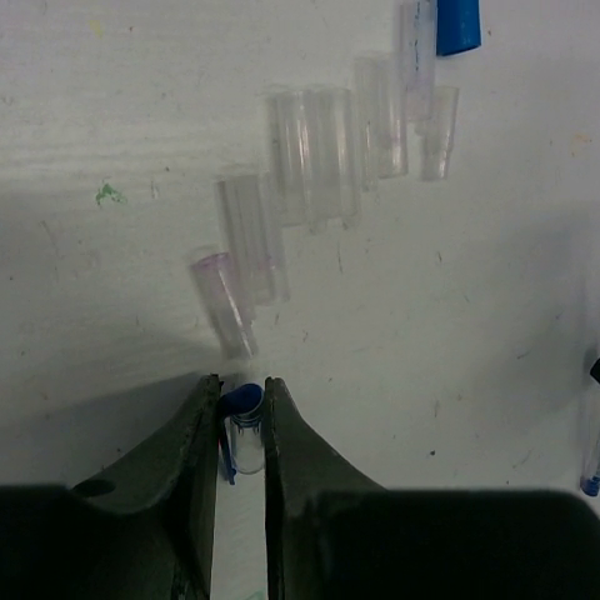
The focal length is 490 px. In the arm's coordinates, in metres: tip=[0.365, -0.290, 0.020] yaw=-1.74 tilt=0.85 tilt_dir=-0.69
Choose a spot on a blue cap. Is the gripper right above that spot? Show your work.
Blue cap: pixel (449, 30)
Going straight down, the gripper lands at: (237, 376)
Offset right in the picture ~ 0.080 m
Offset up in the picture ~ 0.118 m
Picture right, in the arm's axes = (cos(yaw), sin(yaw)) = (cos(-1.74), sin(-1.74)) = (-0.168, -0.986)
Picture up, in the arm's axes = (-sin(yaw), cos(yaw)) = (0.986, -0.168)
Move = offset right * picture right + offset up * picture up = 0.080 * (-0.168, -0.986) + 0.118 * (0.986, -0.168) = (0.103, -0.099) m
New position = tip + move = (0.365, -0.290) + (0.103, -0.099) = (0.468, -0.389) m
Distance to move = sqrt(0.103**2 + (-0.099)**2) = 0.143 m
Lined up (within 0.02 m)? 0.143 >= 0.02, so no
